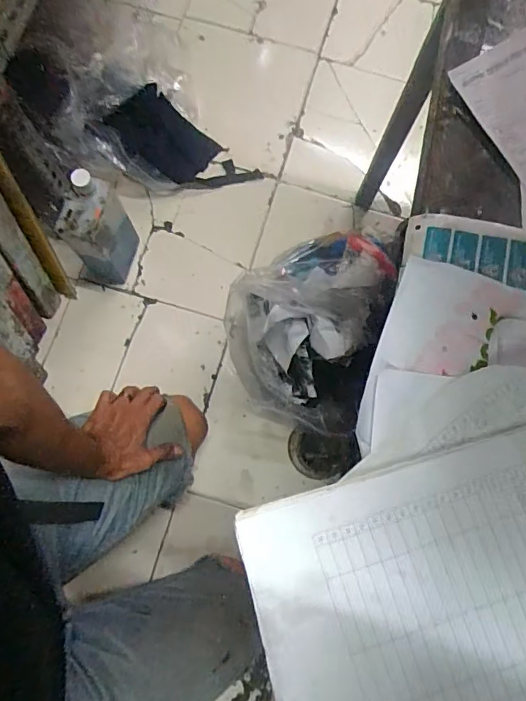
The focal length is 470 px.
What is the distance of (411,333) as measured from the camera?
372 millimetres

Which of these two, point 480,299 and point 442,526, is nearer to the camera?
point 442,526

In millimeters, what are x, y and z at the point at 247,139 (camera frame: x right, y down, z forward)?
(-31, -411, 919)

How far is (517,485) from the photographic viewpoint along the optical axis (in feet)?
1.12

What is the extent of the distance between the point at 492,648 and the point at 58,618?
17.62 inches

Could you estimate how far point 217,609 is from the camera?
1.999ft

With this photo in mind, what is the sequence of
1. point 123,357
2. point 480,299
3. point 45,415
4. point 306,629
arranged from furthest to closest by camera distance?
1. point 123,357
2. point 45,415
3. point 480,299
4. point 306,629

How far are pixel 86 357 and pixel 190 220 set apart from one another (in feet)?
1.02

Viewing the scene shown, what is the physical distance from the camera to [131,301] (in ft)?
2.77

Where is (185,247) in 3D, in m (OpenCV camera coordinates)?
(-0.144, -0.192, 0.876)

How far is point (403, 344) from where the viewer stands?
0.37 m

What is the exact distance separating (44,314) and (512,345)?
0.72 meters

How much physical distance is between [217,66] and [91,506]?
0.84 meters

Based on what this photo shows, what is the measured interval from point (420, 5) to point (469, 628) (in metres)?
1.14

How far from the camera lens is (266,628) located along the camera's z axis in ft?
1.06

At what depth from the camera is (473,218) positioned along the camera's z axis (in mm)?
398

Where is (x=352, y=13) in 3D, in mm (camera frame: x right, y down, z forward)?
(211, -796, 1116)

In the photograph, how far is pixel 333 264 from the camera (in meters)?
0.69

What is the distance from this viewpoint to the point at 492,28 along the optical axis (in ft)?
1.49

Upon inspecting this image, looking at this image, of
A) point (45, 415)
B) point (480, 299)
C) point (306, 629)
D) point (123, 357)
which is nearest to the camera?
point (306, 629)

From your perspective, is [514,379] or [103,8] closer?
[514,379]

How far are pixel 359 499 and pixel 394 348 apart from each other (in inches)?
4.66

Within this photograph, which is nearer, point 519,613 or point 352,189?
point 519,613
